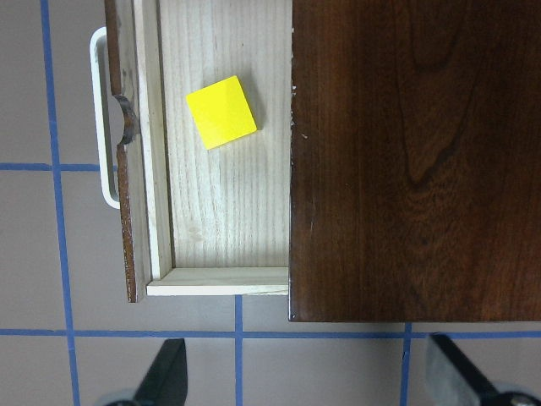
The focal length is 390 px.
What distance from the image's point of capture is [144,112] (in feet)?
1.153

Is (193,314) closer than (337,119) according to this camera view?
No

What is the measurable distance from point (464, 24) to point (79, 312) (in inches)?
22.49

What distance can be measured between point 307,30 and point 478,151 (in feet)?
0.530

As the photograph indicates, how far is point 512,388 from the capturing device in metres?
0.567

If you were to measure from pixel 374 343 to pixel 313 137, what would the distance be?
375 millimetres

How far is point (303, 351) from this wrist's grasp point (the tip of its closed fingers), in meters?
0.430

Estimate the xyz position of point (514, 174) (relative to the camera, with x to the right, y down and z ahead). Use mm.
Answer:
(190, -24, 308)

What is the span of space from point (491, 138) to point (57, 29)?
508mm

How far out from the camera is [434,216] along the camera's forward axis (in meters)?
0.314

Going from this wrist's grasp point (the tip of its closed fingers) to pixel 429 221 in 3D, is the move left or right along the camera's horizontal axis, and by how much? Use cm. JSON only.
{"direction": "right", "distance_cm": 11.3}

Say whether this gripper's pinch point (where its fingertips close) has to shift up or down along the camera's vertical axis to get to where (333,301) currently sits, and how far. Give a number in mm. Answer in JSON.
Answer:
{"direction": "down", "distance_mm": 23}

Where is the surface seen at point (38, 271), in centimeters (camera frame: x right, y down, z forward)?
(-32.7, 9.3, 54.7)

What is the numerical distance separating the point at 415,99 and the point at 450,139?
0.136ft

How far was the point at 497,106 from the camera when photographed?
0.983ft

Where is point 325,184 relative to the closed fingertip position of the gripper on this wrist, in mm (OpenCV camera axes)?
(29, -73, 149)

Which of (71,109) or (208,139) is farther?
(71,109)

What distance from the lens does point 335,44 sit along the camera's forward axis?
0.292 meters

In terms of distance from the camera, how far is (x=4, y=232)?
0.538 metres

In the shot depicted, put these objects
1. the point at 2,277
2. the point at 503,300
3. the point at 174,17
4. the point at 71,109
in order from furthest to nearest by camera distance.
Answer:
1. the point at 2,277
2. the point at 71,109
3. the point at 174,17
4. the point at 503,300

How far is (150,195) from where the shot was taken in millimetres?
364

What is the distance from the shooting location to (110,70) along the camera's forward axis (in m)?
0.317

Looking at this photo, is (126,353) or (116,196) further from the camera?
(126,353)

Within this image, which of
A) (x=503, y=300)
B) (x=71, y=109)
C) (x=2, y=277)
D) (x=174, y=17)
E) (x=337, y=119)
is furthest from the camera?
(x=2, y=277)

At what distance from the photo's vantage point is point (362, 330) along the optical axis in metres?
0.555

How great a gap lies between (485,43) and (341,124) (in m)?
0.122

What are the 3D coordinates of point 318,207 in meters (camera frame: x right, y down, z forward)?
(0.036, 0.002, 0.312)
